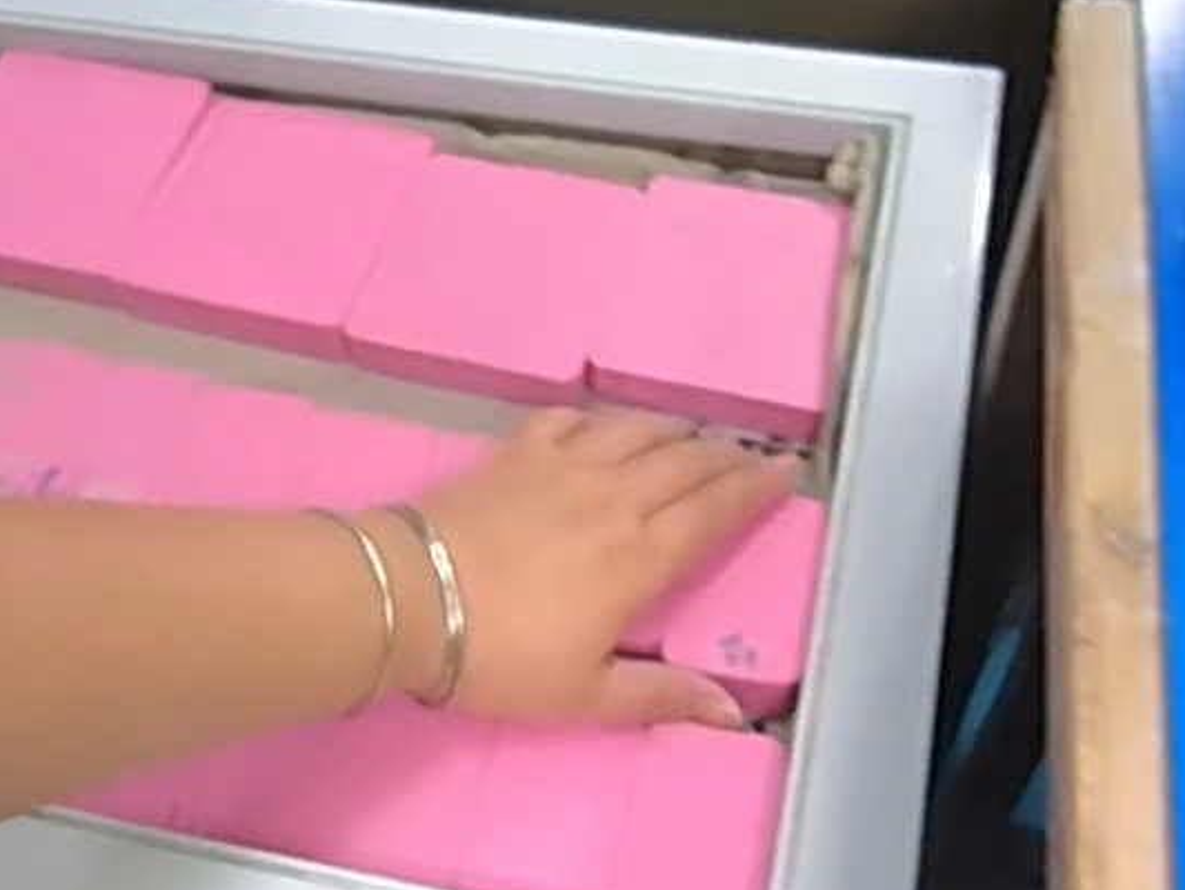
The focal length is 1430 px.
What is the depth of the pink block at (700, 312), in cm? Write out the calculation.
Opposite edges: (745, 186), (698, 424)
Physical size: about 9.2 cm
Apparent size = sqrt((745 - 698)^2 + (424 - 186)^2) = 243 px
Distance = focal length * physical size / apparent size = 1430 * 9.2 / 243 = 54.1 cm
